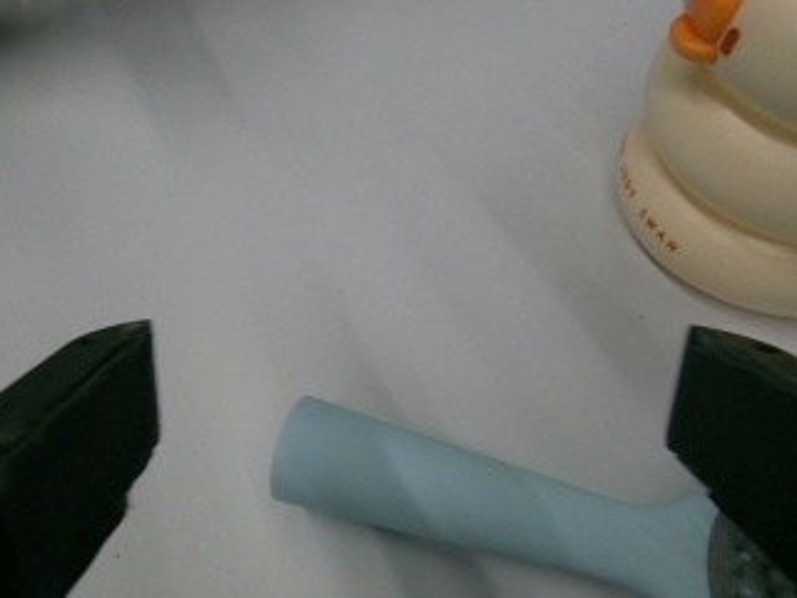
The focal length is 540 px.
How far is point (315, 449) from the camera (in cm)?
15.1
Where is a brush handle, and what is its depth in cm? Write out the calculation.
Location: (454, 492)
Edges: (277, 448), (706, 552)
Span in pixels = sqrt((706 - 277)^2 + (552 - 448)^2) = 441 px
Actual span ≈ 11.0 cm
Distance from the camera = focal length * actual span / span in pixels = 540 * 11.0 / 441 = 13.5 cm
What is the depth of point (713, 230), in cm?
15.9
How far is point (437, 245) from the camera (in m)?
0.209
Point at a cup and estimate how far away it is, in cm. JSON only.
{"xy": [778, 198], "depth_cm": 13.8}
